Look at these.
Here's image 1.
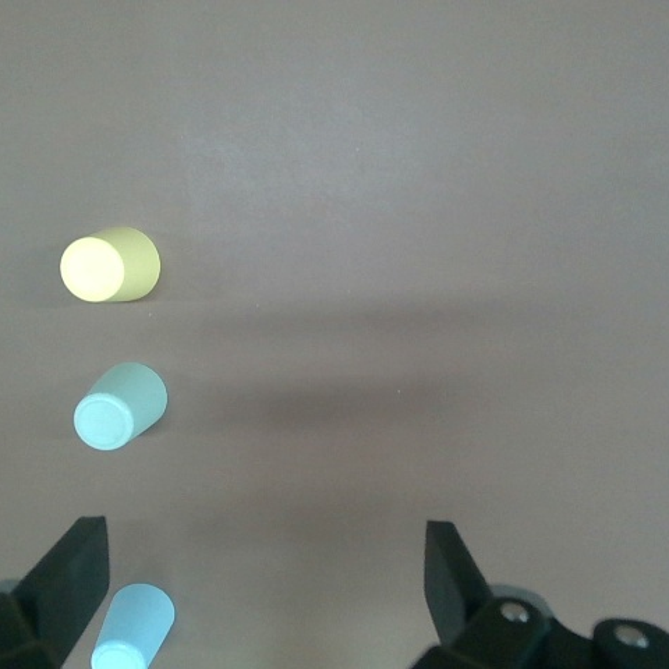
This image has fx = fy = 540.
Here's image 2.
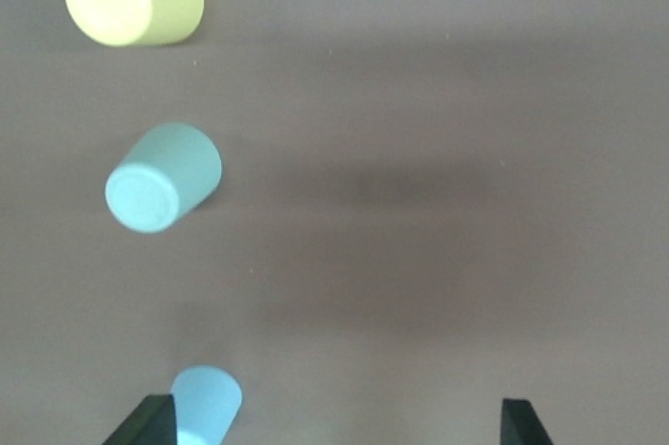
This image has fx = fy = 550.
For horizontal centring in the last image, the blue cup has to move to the right.
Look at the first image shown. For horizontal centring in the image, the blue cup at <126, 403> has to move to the right.
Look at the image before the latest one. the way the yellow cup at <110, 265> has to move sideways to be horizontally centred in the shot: right.
